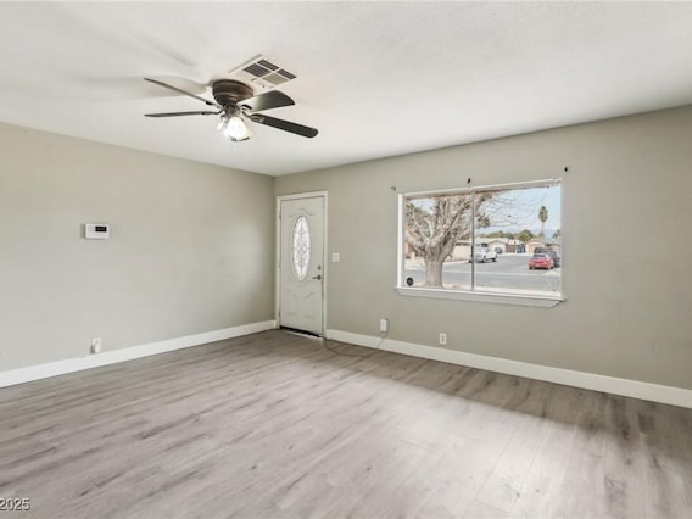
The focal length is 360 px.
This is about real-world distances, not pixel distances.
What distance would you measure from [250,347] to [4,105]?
3523 mm

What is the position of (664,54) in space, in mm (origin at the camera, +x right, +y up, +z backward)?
(1969, 1269, -2165)

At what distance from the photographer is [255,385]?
140 inches

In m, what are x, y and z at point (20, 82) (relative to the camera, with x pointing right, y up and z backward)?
(-2.40, 1.31, -2.65)

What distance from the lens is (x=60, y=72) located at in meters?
2.49

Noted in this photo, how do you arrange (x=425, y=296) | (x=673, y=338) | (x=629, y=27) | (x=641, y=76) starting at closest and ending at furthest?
1. (x=629, y=27)
2. (x=641, y=76)
3. (x=673, y=338)
4. (x=425, y=296)

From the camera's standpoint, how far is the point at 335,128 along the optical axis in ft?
11.7

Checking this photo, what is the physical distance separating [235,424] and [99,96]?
9.26 feet

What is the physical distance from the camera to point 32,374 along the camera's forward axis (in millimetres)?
3693

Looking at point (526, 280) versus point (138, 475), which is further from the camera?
point (526, 280)

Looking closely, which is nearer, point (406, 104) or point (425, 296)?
point (406, 104)

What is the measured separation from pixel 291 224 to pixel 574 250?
13.2 ft

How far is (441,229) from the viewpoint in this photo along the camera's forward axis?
4.43 m

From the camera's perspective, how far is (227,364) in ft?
13.8

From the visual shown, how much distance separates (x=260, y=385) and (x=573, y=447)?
2.66m

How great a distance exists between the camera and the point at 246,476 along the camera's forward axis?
6.95 feet

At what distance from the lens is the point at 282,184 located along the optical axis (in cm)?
603

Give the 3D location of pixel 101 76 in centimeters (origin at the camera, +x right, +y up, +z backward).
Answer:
(-172, 129, -253)

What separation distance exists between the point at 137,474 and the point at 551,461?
8.42 feet

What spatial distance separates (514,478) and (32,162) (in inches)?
199

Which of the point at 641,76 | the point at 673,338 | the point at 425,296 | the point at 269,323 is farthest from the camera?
the point at 269,323

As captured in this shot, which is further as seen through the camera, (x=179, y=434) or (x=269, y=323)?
(x=269, y=323)

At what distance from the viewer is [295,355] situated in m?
4.59
